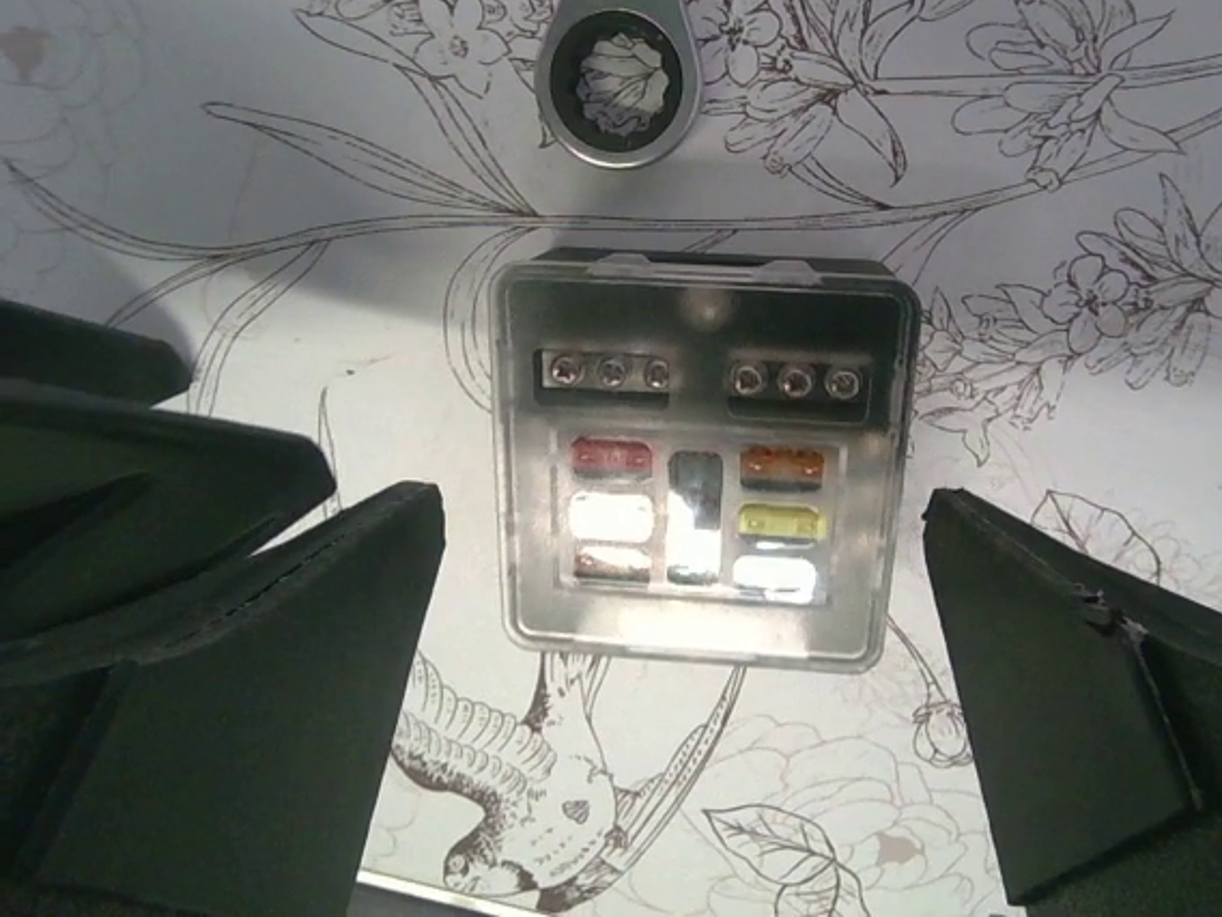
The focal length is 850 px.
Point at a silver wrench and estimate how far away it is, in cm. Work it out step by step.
Pixel: (618, 82)
Edges: (551, 25), (689, 25)
Apparent size = 689 - 551 = 138 px
Real size ≈ 2.9 cm
Depth = focal length · real size / apparent size = 850 · 2.9 / 138 = 17.9 cm
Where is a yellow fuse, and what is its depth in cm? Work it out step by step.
Pixel: (762, 519)
Edges: (738, 520), (824, 525)
Apparent size = √((824 - 738)² + (525 - 520)²) = 86 px
Real size ≈ 1.8 cm
Depth = focal length · real size / apparent size = 850 · 1.8 / 86 = 17.8 cm
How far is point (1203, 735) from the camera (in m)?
0.073
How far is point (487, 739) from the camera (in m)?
0.246
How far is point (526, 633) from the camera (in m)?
0.191
